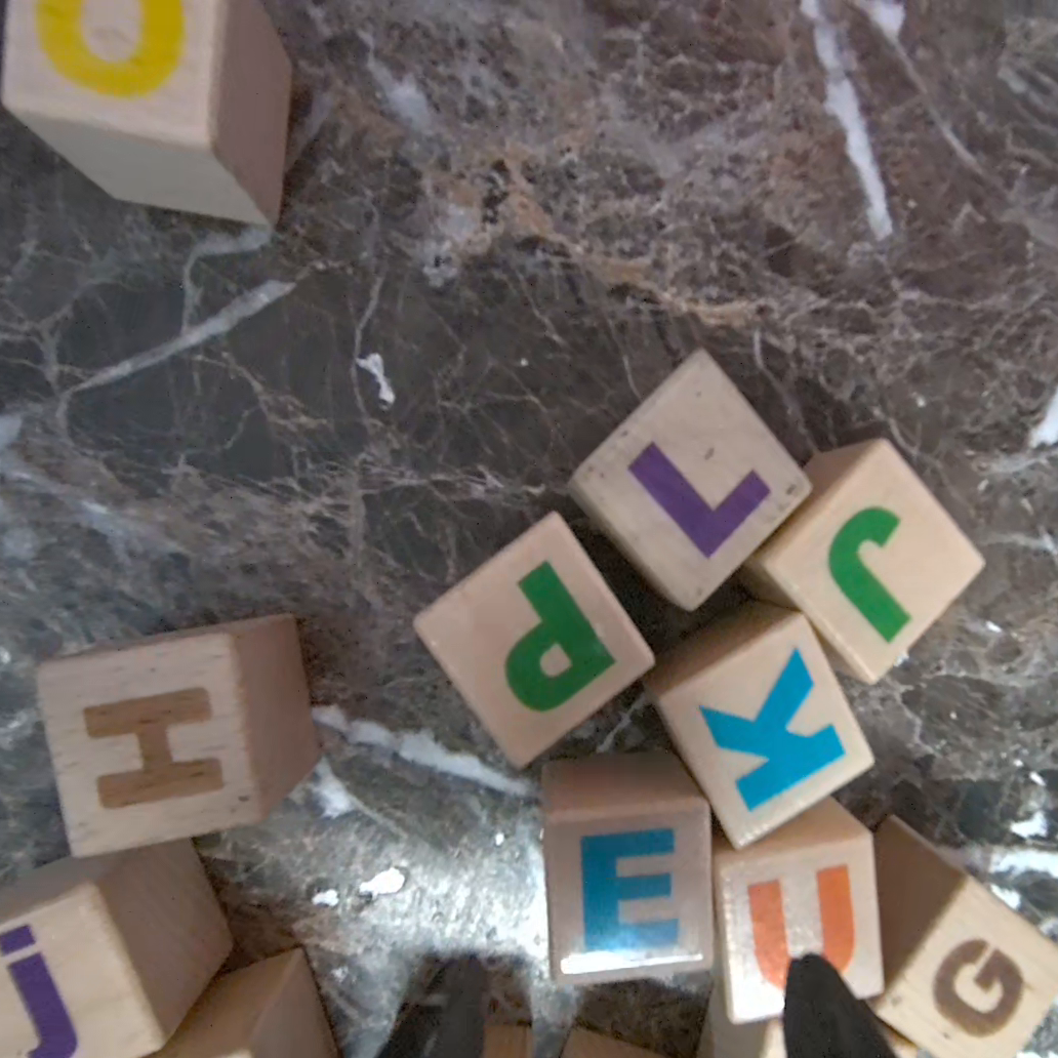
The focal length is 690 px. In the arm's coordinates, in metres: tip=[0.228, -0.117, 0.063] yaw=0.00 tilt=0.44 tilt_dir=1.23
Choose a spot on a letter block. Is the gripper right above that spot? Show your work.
Letter block: at (60, 980)
Spot straight below the gripper: (601, 903)
Offset right in the picture ~ -0.085 m
Offset up in the picture ~ -0.007 m
Picture right, in the arm's axes = (cos(yaw), sin(yaw)) = (cos(0.00), sin(0.00)) = (1.000, 0.000)
Picture up, in the arm's axes = (-sin(yaw), cos(yaw)) = (0.000, 1.000)
Move = offset right * picture right + offset up * picture up = -0.085 * (1.000, 0.000) + (-0.007) * (0.000, 1.000) = (-0.085, -0.007) m
Target = tip + move = (0.228, -0.117) + (-0.085, -0.007) = (0.143, -0.124) m
Length of the move = sqrt((-0.085)**2 + (-0.007)**2) = 0.085 m
Lined up (within 0.02 m)? 0.085 >= 0.02, so no
